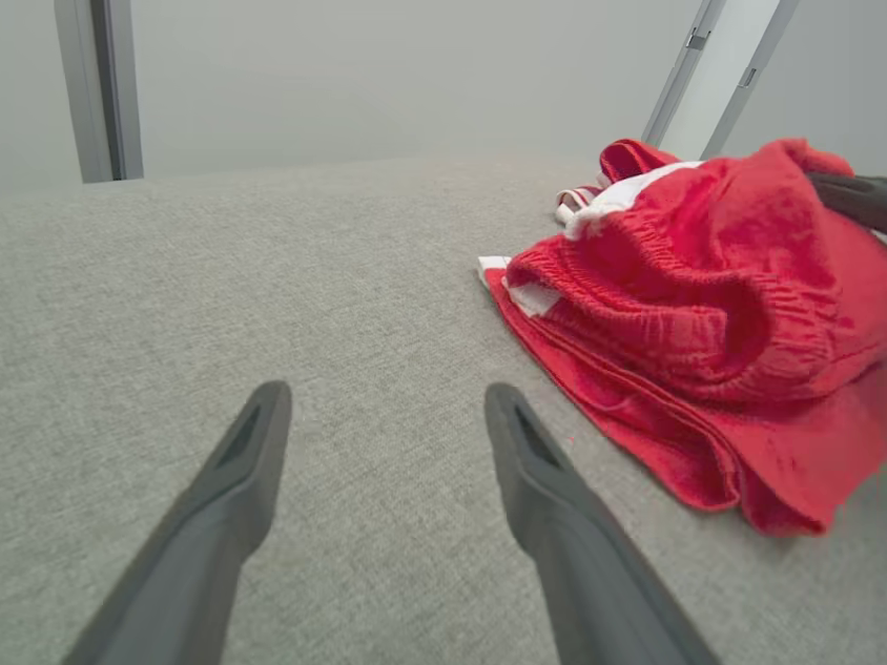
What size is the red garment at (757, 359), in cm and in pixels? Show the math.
Physical span ~ 13.0 cm
Edges: (641, 192), (850, 492)
Span in pixels = sqrt((850 - 641)**2 + (492 - 192)**2) = 366 px
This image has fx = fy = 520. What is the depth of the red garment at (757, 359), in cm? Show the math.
Depth = focal length * physical span / span in pixels = 520 * 13.0 / 366 = 18.5 cm
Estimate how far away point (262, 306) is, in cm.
20.1
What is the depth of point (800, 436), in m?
0.165
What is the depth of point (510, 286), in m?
0.227
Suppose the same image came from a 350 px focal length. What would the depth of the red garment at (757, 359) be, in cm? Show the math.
Depth = focal length * physical span / span in pixels = 350 * 13.0 / 366 = 12.4 cm
